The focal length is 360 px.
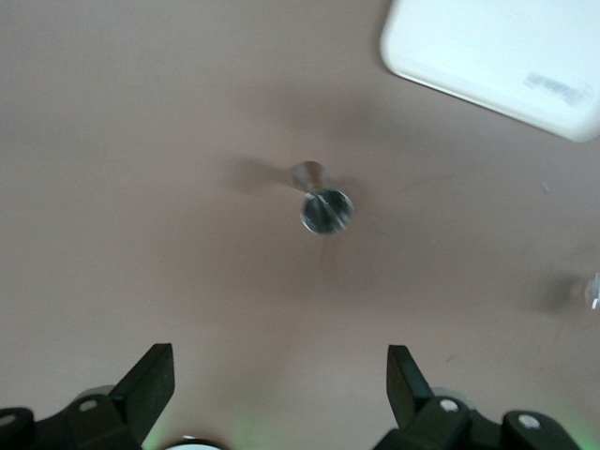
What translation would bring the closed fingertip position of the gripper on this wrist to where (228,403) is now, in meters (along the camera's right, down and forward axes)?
(-0.113, 0.226, 0.432)

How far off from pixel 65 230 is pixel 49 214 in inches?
0.97

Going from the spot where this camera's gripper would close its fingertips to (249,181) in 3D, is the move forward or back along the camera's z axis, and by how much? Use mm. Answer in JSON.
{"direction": "forward", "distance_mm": 277}

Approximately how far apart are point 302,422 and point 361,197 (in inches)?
16.77

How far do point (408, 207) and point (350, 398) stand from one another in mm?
360

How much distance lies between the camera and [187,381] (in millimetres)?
562

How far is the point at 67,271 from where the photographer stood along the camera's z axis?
0.46 meters

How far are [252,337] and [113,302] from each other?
19.9 cm

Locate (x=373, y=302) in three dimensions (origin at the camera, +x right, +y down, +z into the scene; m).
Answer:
(0.106, 0.110, 0.546)

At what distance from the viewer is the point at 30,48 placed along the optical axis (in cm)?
35.4

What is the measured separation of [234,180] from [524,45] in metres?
0.37

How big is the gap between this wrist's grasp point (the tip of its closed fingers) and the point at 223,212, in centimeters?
31.3

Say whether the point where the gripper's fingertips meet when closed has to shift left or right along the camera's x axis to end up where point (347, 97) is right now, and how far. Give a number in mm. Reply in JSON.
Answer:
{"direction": "right", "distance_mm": 61}

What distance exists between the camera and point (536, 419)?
95mm

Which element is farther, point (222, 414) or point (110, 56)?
point (222, 414)

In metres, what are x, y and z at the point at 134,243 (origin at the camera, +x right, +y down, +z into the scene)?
(-0.211, 0.018, 0.454)

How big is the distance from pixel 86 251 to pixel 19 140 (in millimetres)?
143

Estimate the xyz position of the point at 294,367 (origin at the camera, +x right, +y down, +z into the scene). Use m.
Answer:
(-0.013, 0.221, 0.580)

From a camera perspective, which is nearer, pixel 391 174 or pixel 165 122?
pixel 165 122

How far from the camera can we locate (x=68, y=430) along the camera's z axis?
0.314 ft

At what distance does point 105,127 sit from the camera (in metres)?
0.39

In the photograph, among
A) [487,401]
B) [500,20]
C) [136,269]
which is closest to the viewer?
[500,20]

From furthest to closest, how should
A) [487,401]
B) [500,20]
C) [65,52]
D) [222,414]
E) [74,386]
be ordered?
[487,401] > [222,414] > [74,386] > [500,20] > [65,52]

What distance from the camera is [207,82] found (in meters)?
0.39

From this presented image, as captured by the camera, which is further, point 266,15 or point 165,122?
point 165,122

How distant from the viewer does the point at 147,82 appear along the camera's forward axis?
380 millimetres

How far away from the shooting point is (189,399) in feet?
1.90
